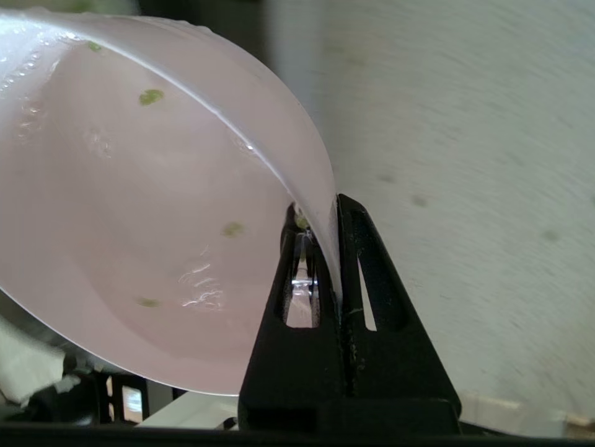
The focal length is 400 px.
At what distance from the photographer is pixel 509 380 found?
15.56 inches

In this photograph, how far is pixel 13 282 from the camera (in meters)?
0.14

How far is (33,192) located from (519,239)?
0.36 m

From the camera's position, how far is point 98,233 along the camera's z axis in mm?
154

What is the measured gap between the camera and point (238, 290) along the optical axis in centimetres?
16.2

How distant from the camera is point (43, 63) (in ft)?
0.38

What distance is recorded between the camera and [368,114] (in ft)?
1.20

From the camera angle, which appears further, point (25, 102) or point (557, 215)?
point (557, 215)

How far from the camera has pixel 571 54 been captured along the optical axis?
0.30m

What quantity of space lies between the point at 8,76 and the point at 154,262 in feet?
0.26

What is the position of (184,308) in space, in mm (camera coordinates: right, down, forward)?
(-46, 34, 161)

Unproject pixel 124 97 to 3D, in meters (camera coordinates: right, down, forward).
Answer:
(-0.060, -0.043, 0.136)

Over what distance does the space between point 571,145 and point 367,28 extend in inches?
7.47

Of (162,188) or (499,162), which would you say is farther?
(499,162)

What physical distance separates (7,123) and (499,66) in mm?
331

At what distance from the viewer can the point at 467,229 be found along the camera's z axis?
0.37m

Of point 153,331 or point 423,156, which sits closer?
point 153,331

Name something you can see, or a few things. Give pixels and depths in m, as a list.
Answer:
- bowl (97, 205): 0.151 m
